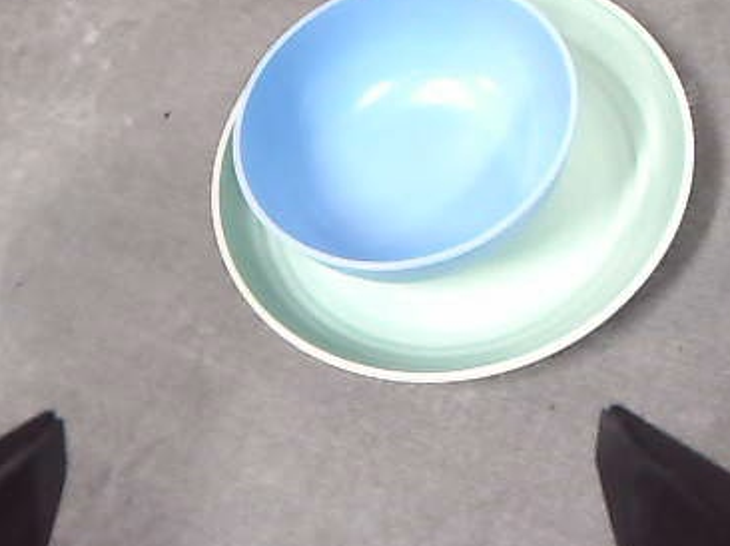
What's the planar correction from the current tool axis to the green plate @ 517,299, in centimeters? To line the gripper up with the green plate @ 517,299 in its own frame, it should move 7.4 cm to the right and 8.6 cm down.
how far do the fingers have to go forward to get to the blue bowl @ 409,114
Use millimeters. For the fingertips to be even with the blue bowl @ 409,114, the arm must advance 302 mm.
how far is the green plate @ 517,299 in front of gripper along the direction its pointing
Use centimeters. Along where the gripper points, the separation between its tips and the green plate @ 517,299 is 21.8 cm.
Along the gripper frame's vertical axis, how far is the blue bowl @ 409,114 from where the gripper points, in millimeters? The TCP, moving up or down in the gripper frame to center on the blue bowl @ 409,114, needs to go 32 mm down.
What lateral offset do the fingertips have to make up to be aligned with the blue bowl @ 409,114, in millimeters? The left/right displacement of the blue bowl @ 409,114 relative to the tool tip is 36 mm to the right.
